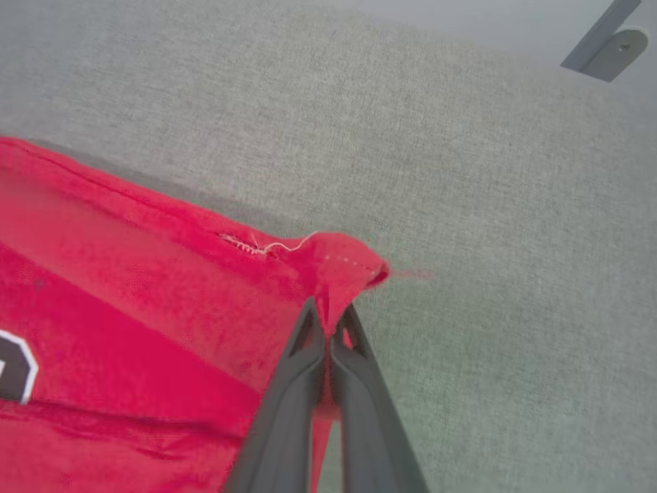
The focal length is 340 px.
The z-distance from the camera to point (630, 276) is 0.192 meters.
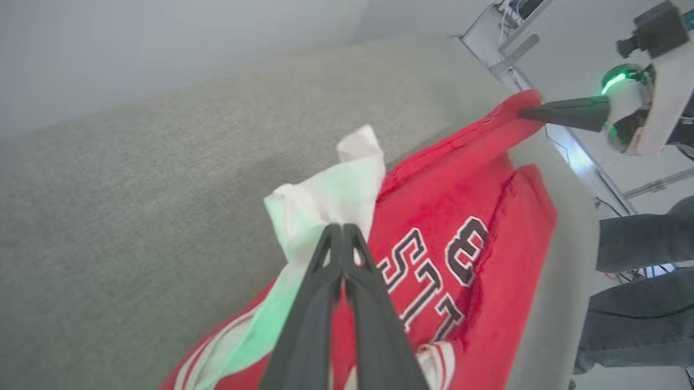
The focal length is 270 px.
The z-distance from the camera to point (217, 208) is 0.206 meters.
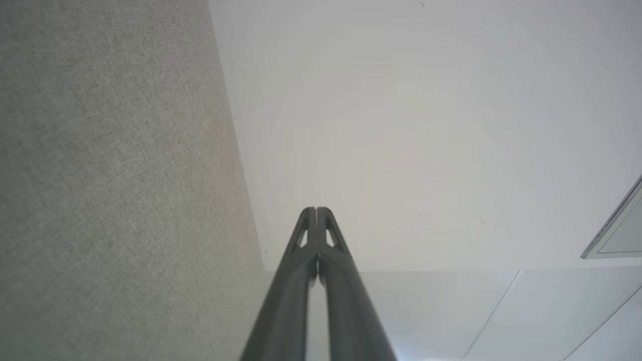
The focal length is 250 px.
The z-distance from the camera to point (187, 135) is 0.243 meters.
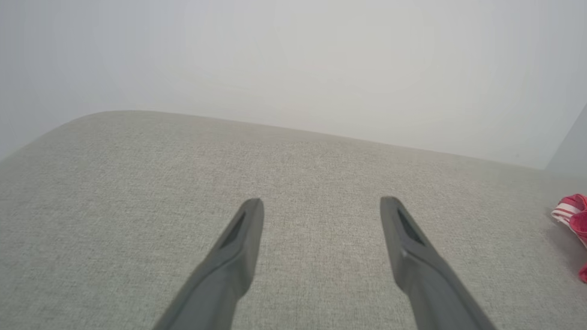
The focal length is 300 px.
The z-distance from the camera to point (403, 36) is 0.577 meters.
